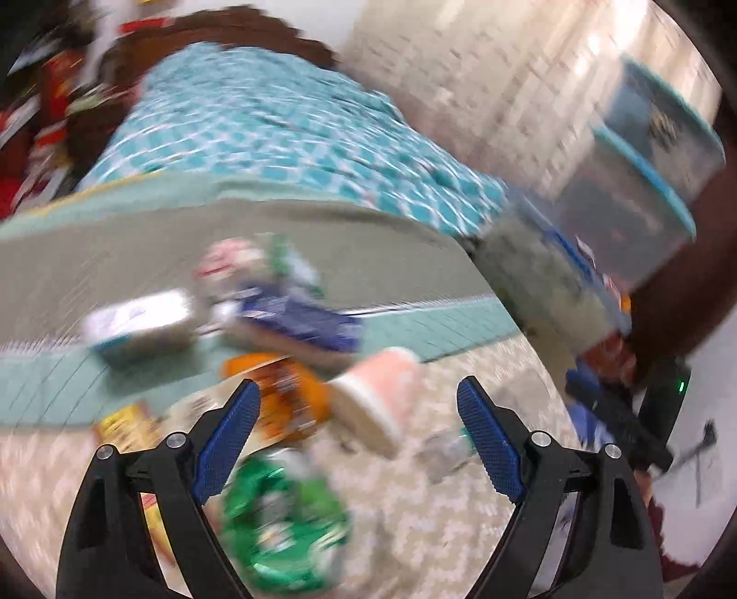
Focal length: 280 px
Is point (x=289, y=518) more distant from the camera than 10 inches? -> no
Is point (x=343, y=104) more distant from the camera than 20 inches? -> yes
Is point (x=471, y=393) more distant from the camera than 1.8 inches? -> yes
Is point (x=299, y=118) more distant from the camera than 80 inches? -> no
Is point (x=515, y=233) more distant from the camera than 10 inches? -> yes
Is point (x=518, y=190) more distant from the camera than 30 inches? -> no
